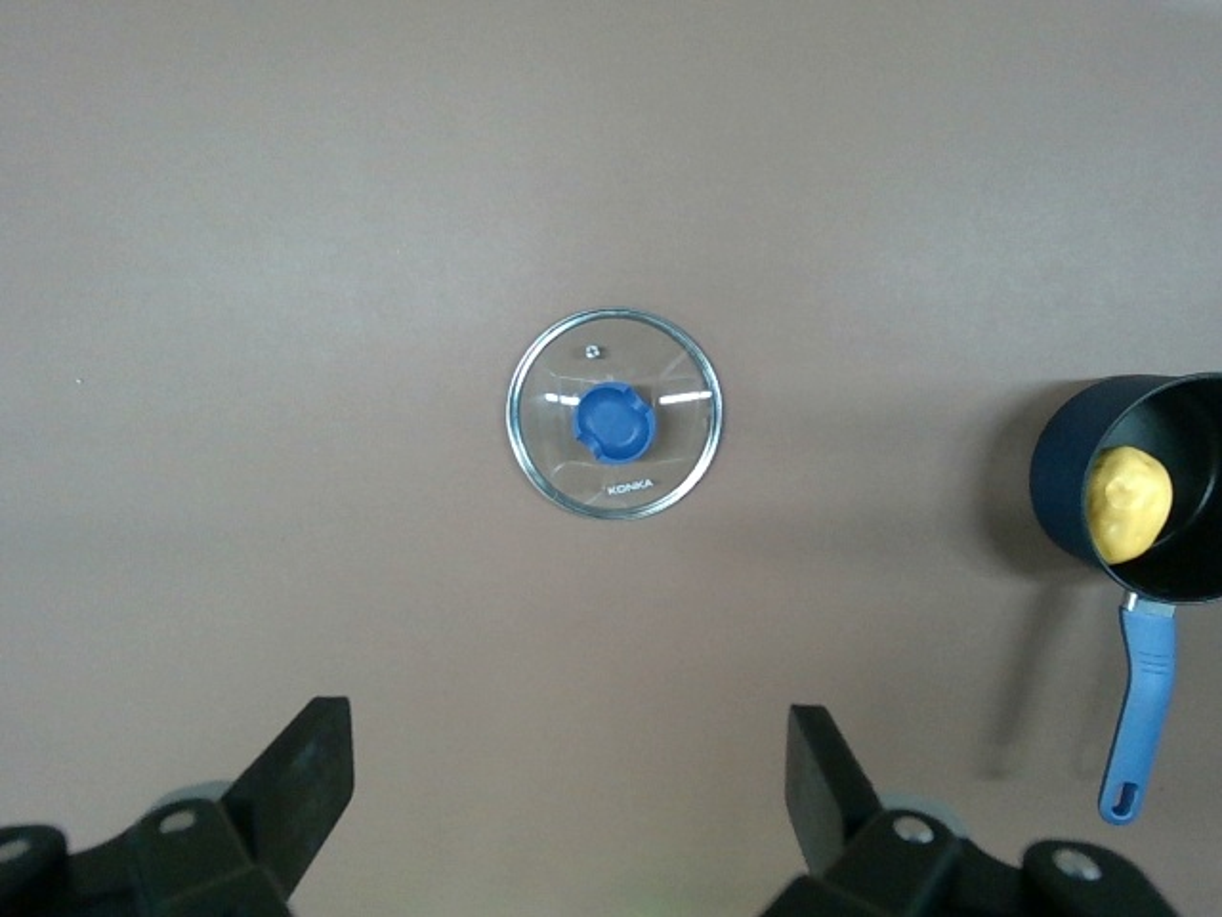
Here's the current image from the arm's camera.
[request] Which of the two gets the larger horizontal pixel coordinate, the blue knob or the yellow potato?
[reply] The yellow potato.
[request] If this photo were rotated 90 degrees clockwise, would the yellow potato end up nearer the top or bottom?
[reply] Bottom.
